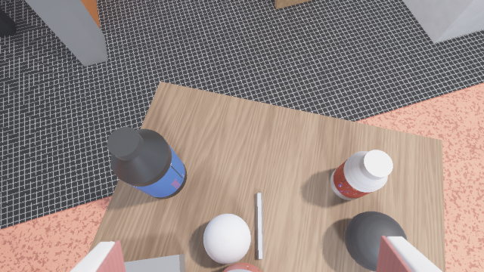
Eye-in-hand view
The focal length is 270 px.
the ball located at (227,239) left/right from fingers: Left: 0.8 inches.
the bottle located at (146,162) forward distance from tips along the gripper's pointing direction: 6.7 inches.
the ball located at (369,236) sideways correction: Right: 5.2 inches.
fingertips → the bottle located at (361,174): 9.3 inches.
the ball located at (369,236) camera range: 11.6 inches.
lateral gap from the gripper to the bottle located at (146,162): Left: 4.0 inches.
